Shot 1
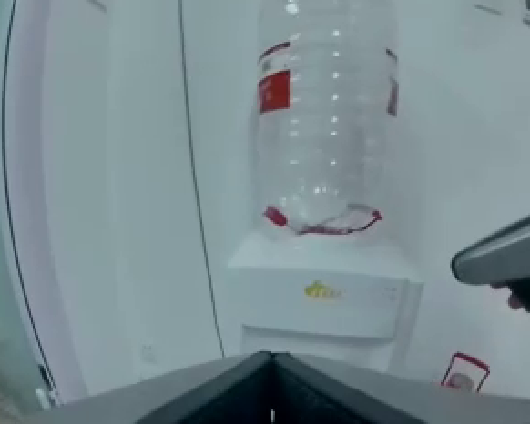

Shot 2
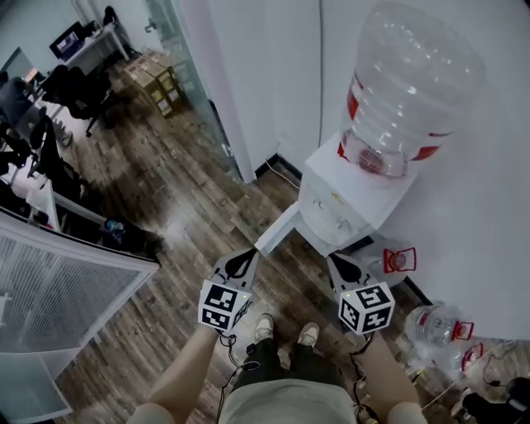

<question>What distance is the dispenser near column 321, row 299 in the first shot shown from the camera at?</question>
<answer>387 mm</answer>
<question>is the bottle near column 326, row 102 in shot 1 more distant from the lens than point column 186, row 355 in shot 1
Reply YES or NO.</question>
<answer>NO</answer>
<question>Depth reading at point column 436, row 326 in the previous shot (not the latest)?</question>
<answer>662 mm</answer>
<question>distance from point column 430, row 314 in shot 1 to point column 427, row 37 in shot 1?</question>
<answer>704 mm</answer>
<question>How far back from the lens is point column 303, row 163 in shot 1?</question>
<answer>424 mm</answer>
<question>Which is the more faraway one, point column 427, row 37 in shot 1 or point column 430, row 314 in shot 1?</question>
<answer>Point column 430, row 314 in shot 1</answer>
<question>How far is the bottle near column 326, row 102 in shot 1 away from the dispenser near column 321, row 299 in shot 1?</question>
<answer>287 mm</answer>
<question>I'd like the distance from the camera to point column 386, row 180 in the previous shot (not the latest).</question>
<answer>616 mm</answer>
